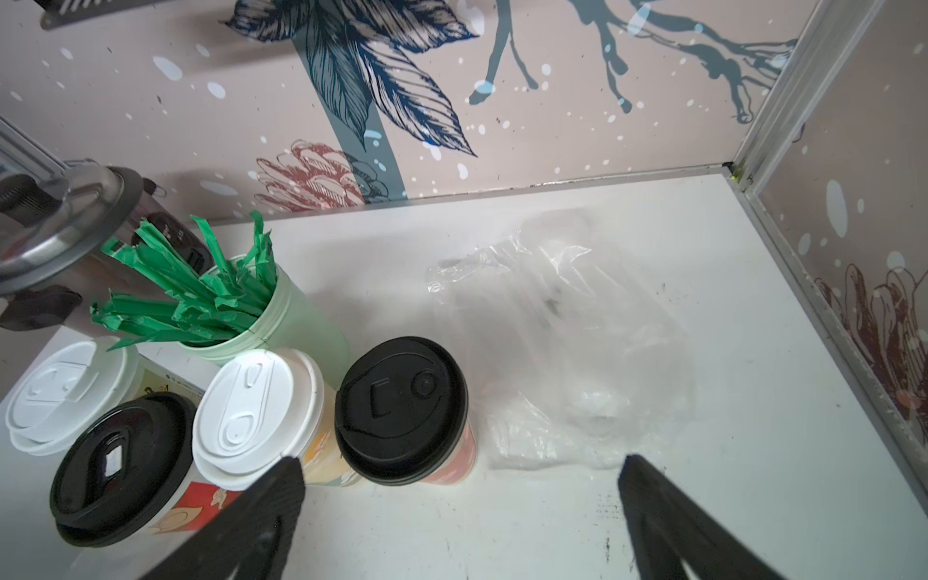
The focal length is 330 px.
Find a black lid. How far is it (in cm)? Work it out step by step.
Location: (402, 409)
Opposite edges: (334, 413), (468, 409)
Apparent span = √((468 − 334)² + (413 − 409)²) = 134 px
True span ≈ 8.3 cm
Depth = focal length × true span / apparent span = 330 × 8.3 / 134 = 20.4 cm
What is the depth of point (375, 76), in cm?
47.2
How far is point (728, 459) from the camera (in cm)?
30.9
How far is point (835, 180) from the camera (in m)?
0.388
